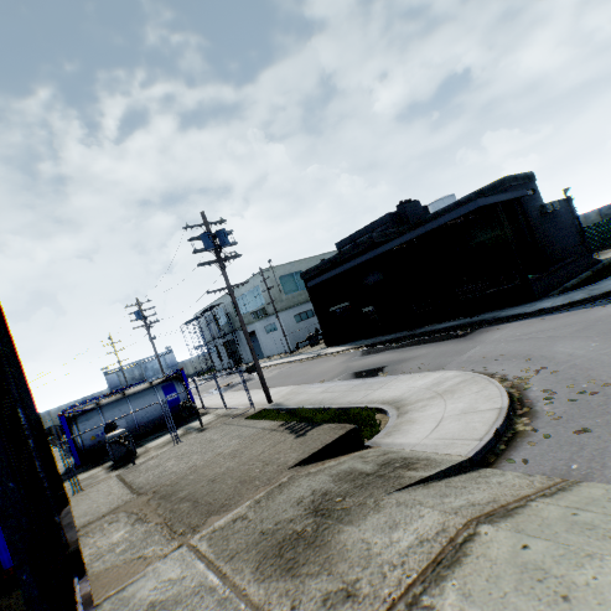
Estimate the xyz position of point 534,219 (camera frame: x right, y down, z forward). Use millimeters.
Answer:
(14291, -5293, 24554)

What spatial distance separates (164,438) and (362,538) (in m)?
17.9

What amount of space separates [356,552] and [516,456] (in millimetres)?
3783

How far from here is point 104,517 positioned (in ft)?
31.8

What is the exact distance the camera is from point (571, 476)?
232 inches

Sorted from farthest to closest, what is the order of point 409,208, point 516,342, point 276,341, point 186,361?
point 186,361 > point 276,341 > point 409,208 > point 516,342

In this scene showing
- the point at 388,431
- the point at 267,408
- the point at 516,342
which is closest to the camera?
the point at 388,431

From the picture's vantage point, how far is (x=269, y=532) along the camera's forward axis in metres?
6.08

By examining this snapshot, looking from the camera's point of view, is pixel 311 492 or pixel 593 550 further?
pixel 311 492

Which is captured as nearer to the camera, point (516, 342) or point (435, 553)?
point (435, 553)

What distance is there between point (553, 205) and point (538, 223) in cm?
205

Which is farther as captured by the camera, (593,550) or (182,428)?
(182,428)

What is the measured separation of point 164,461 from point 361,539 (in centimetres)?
998

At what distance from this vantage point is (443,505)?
17.3ft

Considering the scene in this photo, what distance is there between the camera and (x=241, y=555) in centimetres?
572

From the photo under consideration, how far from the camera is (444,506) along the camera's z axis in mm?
5207

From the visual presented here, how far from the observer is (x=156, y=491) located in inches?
403

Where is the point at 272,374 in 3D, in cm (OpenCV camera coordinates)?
(-271, 573, 3262)

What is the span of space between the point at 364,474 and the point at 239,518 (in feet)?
7.63

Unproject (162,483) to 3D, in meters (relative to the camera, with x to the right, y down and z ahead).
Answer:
(-3.81, 4.80, 10.69)

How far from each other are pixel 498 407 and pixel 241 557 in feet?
20.6

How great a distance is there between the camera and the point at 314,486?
710 cm

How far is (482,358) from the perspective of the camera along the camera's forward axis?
14.1 metres
